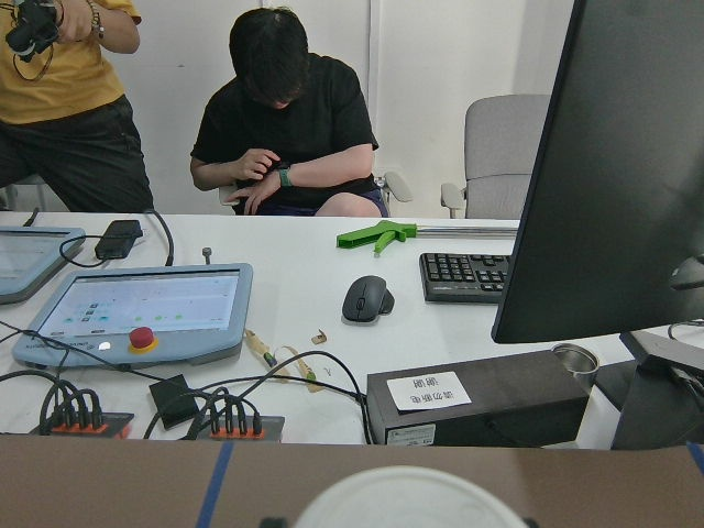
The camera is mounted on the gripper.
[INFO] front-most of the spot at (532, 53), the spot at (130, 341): The spot at (130, 341).
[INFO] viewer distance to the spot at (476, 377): 56.8 centimeters.
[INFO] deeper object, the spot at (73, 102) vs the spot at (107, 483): The spot at (73, 102).
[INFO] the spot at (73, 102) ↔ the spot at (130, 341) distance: 97.4 centimeters.
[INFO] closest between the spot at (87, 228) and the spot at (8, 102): The spot at (87, 228).
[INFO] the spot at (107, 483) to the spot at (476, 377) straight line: 37.5 centimeters.
